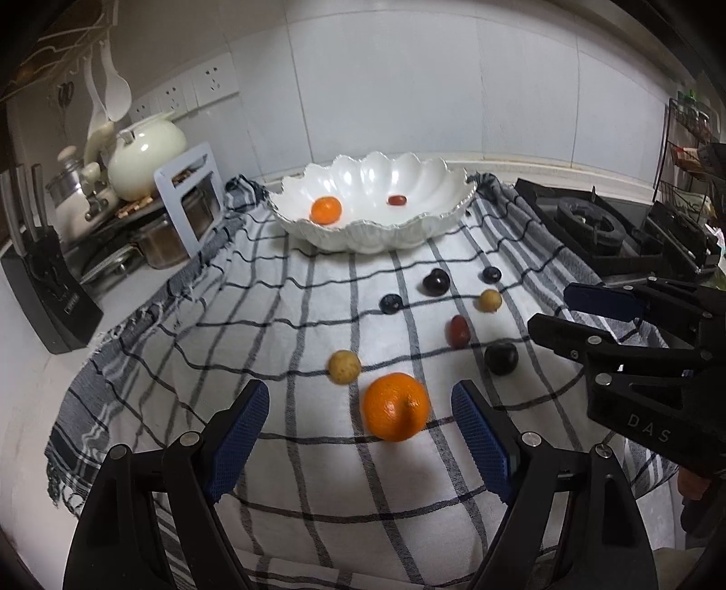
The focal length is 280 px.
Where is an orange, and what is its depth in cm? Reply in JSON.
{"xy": [396, 407], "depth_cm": 16.4}
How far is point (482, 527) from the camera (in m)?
0.125
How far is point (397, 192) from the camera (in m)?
0.446
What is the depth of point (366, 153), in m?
0.471
